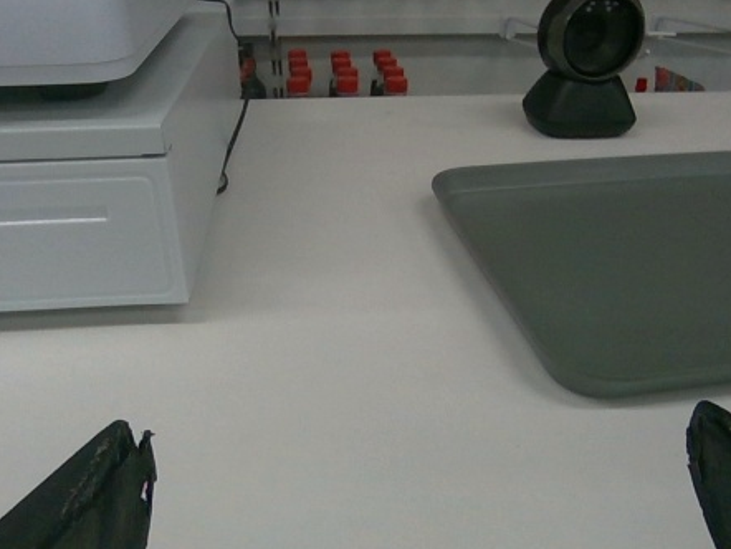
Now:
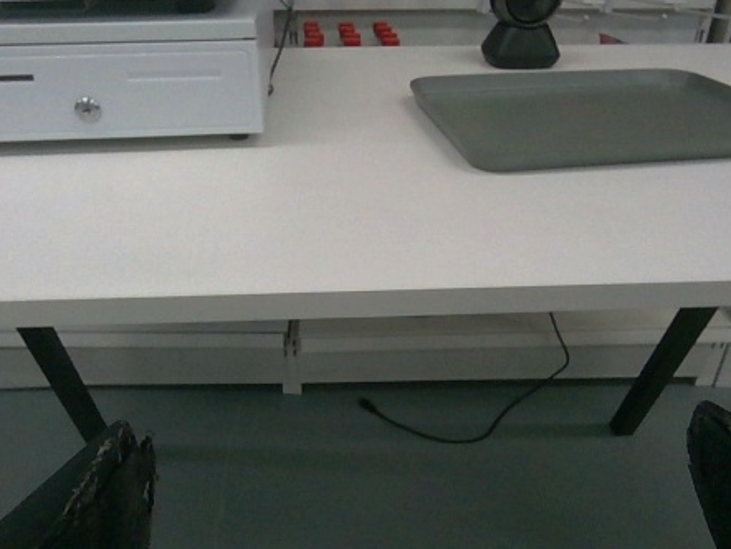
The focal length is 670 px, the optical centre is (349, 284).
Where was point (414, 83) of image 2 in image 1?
[437, 180]
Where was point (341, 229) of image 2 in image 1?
out of view
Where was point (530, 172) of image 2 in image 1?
[658, 395]
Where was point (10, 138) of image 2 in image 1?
out of view
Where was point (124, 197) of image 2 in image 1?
out of view
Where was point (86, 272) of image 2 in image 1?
out of view
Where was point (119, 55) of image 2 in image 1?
out of view
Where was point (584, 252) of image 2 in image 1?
out of view
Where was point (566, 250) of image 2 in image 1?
out of view
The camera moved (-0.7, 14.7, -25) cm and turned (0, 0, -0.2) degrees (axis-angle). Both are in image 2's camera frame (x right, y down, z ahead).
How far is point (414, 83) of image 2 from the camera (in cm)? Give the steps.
Same point in image 1: (437, 180)
Lens distortion: small
With the camera's turn undone = (437, 180) rotated by (0, 0, 0.2) degrees = (437, 180)
Disparity in y = 180 - 83 = 97 px
Pixels from centre = 180 - 284 = -104 px
Depth = (focal length × move down - pixels from centre × move ahead) / disparity = (670 × 14.7 - (-104) × (-25)) / 97 = (9849 - 2600) / 97 = 7249 / 97 = 74.7 cm
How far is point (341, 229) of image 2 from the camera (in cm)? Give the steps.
Same point in image 1: out of view, so can't triangulate
Depth by eye ≈ 47.3 cm
